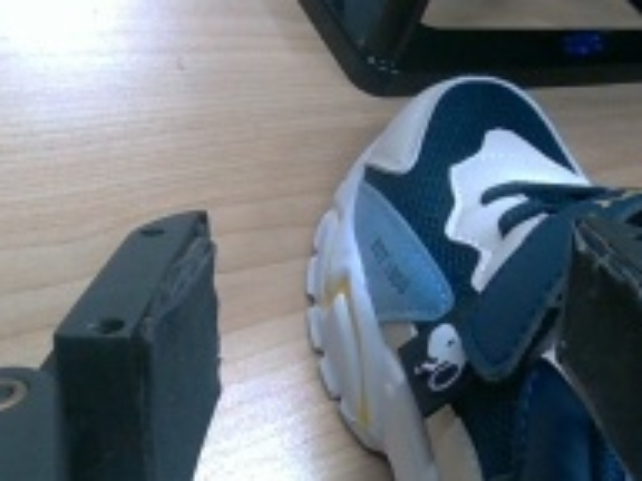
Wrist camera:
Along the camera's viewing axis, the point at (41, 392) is 0.072 meters out.
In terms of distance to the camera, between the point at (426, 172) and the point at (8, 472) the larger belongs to the point at (426, 172).
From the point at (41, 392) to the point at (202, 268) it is 0.030 meters.
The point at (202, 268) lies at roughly 0.097 meters from the camera.
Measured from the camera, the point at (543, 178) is 0.201 meters away.
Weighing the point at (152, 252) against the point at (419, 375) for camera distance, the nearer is the point at (152, 252).
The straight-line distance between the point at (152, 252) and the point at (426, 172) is 0.119 meters.
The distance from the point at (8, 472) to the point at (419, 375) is 0.108 meters.
